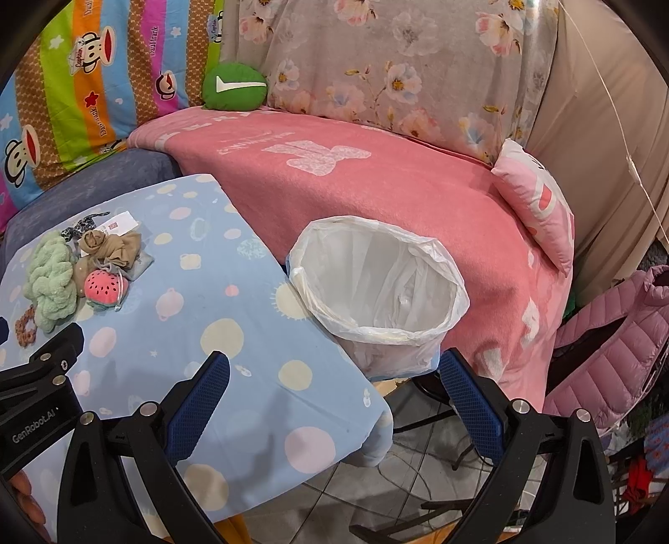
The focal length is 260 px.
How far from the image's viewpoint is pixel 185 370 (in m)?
0.23

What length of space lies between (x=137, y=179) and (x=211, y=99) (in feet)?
2.30

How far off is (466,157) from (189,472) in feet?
3.76

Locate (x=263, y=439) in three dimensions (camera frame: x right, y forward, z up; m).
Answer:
(-0.067, 0.198, -0.144)

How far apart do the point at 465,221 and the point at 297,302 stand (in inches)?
14.87

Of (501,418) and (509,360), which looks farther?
(509,360)

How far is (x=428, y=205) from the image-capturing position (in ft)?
1.63

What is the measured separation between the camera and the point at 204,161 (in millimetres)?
593

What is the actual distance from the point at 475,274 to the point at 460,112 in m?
0.75

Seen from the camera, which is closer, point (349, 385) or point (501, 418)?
point (501, 418)

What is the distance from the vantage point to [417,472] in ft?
2.47

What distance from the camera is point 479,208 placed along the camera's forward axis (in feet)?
1.75

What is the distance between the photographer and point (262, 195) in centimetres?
55.1

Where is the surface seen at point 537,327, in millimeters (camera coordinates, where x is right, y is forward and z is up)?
(389, 385, -88)

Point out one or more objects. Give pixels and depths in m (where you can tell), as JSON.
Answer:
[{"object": "pink pillow", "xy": [539, 200], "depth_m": 0.510}, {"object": "lilac puffer jacket", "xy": [618, 334]}, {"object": "bin", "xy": [381, 288], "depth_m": 0.515}]

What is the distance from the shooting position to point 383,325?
0.51m

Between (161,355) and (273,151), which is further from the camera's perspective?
(273,151)

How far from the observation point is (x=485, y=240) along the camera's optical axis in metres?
0.44
